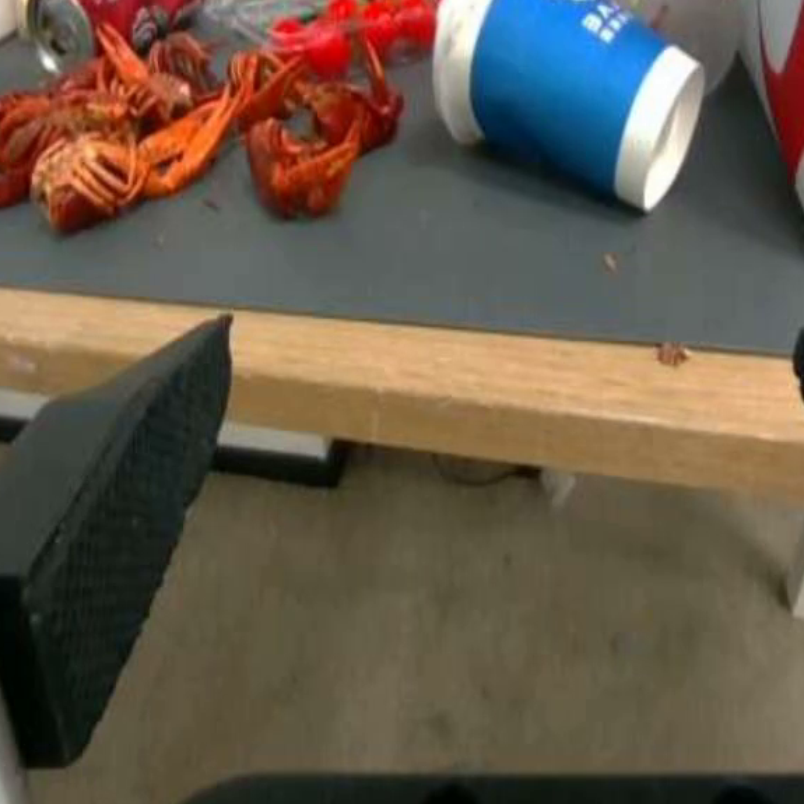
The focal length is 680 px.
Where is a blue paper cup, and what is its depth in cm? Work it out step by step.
Position in the image: (547, 72)
Edges: (439, 14), (697, 110)
Size in pixels = sqrt((697 - 439)^2 + (110 - 14)^2) = 275 px
Real size ≈ 13.2 cm
Distance from the camera = focal length * real size / size in pixels = 680 * 13.2 / 275 = 32.6 cm
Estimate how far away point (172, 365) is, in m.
0.101
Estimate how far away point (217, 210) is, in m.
0.351
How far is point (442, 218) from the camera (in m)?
0.338
